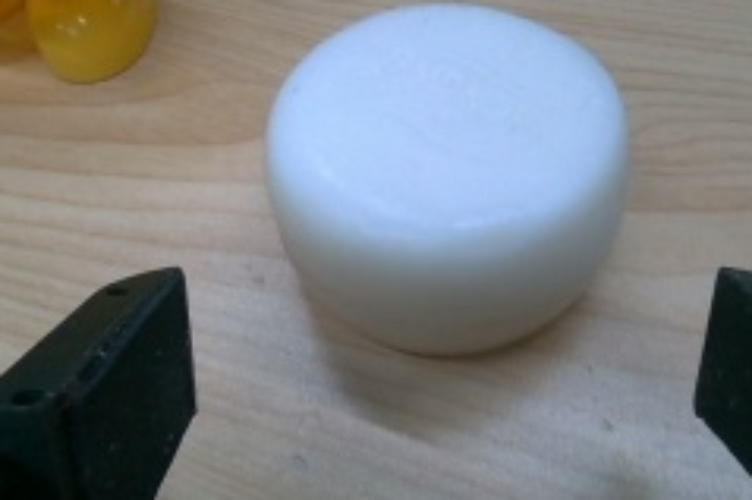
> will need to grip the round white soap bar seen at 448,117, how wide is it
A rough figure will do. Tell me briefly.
Around 59mm across.
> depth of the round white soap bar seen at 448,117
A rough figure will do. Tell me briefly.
Somewhere near 116mm.
